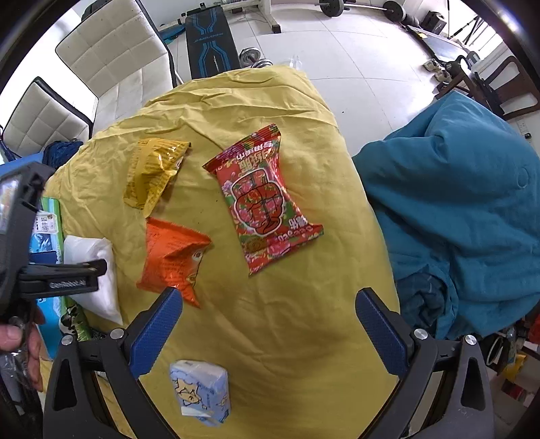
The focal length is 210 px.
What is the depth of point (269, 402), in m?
0.202
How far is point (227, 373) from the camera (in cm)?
20.1
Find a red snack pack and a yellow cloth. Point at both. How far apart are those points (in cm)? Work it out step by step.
Red snack pack: pixel (265, 199), depth ≈ 18.6 cm
Yellow cloth: pixel (287, 321), depth ≈ 19.9 cm
Gap in the image plane ≈ 12.3 cm
Depth gap = 19.9 - 18.6 = 1.3 cm
Total distance = √(gap in the image plane² + depth gap²) = √(12.3² + 1.3²) = 12.4 cm
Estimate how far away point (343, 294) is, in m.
0.196
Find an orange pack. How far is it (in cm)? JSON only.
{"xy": [170, 260], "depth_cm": 18.8}
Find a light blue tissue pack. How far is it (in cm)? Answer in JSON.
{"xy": [203, 393], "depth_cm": 17.5}
